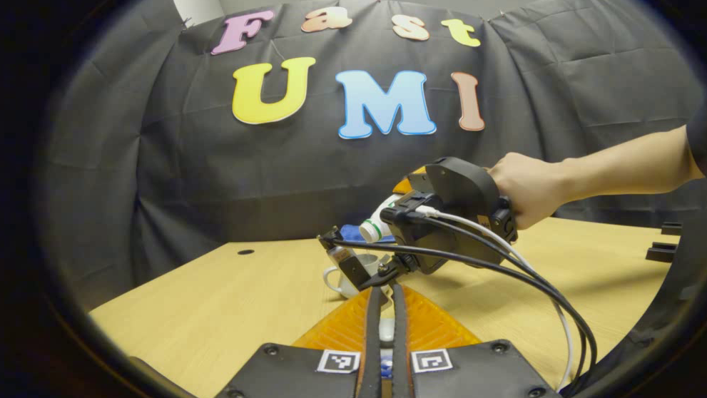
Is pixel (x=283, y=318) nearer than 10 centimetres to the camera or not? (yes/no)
no
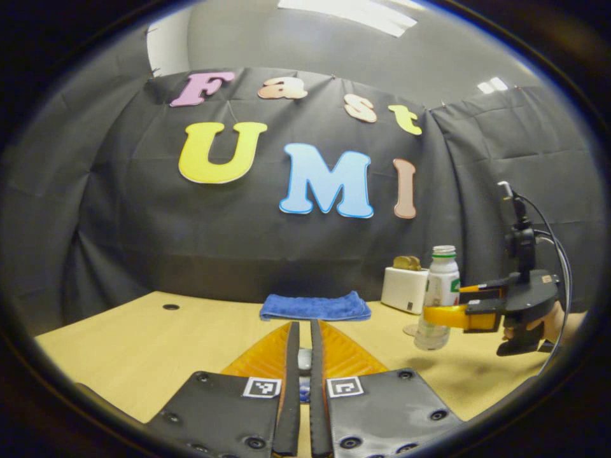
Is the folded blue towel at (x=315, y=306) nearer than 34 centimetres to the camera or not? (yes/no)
no
